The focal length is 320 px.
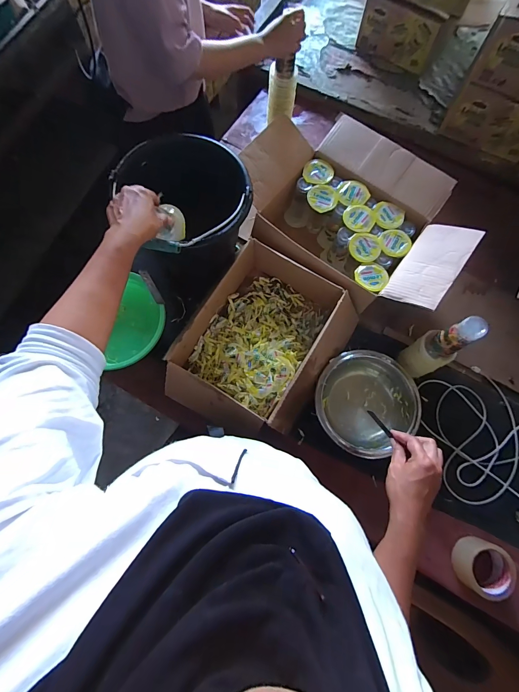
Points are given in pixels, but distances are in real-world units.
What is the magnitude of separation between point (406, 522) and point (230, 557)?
322 millimetres

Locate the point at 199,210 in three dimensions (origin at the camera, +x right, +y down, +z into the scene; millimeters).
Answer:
(-120, -270, 632)

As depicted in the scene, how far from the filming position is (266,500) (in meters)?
0.27

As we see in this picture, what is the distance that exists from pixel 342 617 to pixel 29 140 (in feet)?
5.32

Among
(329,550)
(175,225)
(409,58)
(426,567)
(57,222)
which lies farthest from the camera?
(57,222)

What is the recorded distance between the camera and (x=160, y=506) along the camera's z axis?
231 mm

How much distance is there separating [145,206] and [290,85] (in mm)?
643

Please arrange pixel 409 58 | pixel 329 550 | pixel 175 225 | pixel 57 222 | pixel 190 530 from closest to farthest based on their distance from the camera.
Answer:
pixel 190 530
pixel 329 550
pixel 175 225
pixel 409 58
pixel 57 222

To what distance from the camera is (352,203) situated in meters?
0.76

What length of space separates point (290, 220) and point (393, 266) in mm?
308

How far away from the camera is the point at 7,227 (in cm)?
128.3

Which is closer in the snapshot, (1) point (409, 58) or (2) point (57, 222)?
(1) point (409, 58)

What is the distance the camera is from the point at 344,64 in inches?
38.76

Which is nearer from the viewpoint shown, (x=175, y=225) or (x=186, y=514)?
(x=186, y=514)

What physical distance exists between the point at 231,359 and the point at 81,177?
1283 millimetres

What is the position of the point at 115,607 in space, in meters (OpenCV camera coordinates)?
(-0.074, 0.134, 0.162)

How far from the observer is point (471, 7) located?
91.4cm

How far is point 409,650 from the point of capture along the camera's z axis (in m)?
0.23

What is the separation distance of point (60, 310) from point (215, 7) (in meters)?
0.93

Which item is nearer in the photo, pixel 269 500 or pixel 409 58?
pixel 269 500

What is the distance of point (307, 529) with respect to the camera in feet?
0.86

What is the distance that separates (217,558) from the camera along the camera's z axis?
0.21m

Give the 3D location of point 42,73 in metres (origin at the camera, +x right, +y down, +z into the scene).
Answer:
(-0.731, -0.918, 1.070)
